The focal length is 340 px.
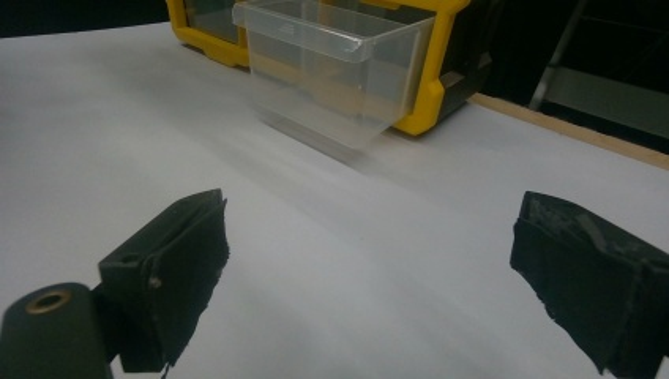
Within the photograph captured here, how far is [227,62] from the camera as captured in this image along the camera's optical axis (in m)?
0.428

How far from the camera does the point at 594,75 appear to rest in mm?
1326

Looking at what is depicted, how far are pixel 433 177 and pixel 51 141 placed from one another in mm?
304

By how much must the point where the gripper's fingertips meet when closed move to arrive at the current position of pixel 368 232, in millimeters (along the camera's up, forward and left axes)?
(-21, 105, -13)

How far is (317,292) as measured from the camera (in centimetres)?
17.9

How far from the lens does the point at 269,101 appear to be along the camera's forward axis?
28.8 cm

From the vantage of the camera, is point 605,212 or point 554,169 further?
point 554,169

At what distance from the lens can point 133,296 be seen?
5.7 centimetres

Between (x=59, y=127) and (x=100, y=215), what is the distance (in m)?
0.135

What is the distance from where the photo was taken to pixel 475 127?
0.352 metres

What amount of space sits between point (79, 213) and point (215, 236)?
0.609 feet

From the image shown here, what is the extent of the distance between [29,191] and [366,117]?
9.06 inches

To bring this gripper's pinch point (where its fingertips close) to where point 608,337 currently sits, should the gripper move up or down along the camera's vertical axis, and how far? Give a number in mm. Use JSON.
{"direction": "down", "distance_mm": 21}

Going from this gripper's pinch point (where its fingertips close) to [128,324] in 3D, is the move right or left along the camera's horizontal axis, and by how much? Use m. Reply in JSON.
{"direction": "left", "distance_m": 0.045}

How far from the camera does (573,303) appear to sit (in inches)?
2.80

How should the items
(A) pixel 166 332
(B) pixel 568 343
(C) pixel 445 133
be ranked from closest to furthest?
(A) pixel 166 332
(B) pixel 568 343
(C) pixel 445 133

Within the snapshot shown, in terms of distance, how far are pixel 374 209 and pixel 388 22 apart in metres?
0.148

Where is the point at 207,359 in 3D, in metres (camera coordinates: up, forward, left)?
(-0.074, 0.148, 0.055)

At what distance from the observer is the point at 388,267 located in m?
0.197

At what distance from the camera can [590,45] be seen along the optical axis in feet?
4.259

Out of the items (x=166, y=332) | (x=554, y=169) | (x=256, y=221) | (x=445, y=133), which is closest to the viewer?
(x=166, y=332)

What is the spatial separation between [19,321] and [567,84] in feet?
5.660

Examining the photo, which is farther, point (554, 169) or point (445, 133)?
point (445, 133)

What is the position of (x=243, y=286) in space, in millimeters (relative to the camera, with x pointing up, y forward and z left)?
(-51, 179, 47)

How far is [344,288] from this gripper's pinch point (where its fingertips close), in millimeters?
85

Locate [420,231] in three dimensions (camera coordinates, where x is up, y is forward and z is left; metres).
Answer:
(-0.028, 0.223, -0.056)

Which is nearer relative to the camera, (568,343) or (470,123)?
(568,343)
